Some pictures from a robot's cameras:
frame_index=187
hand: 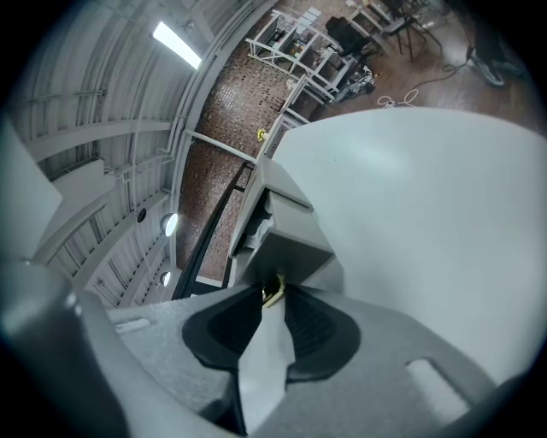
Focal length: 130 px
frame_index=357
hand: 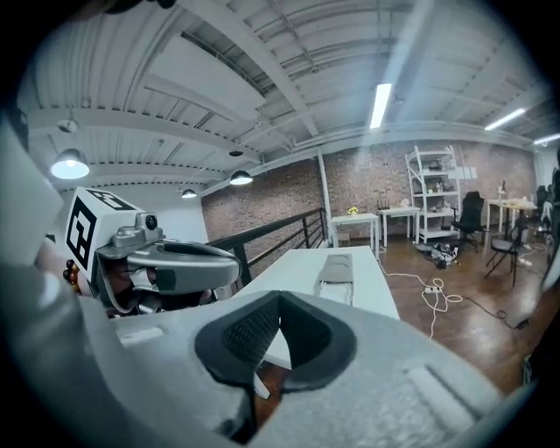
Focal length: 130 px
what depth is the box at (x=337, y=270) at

~45cm

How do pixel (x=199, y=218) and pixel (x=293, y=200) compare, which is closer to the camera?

Pixel (x=293, y=200)

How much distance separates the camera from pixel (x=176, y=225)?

~391cm

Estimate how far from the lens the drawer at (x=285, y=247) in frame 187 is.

~8cm

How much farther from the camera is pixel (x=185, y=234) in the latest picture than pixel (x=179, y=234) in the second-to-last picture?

79cm

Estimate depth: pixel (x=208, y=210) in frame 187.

~312cm

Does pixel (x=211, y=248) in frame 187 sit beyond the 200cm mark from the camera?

Yes

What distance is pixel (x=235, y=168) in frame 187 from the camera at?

~269cm

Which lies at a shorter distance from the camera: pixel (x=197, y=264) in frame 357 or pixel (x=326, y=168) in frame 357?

Pixel (x=197, y=264) in frame 357

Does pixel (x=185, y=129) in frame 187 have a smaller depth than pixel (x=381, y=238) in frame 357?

Yes

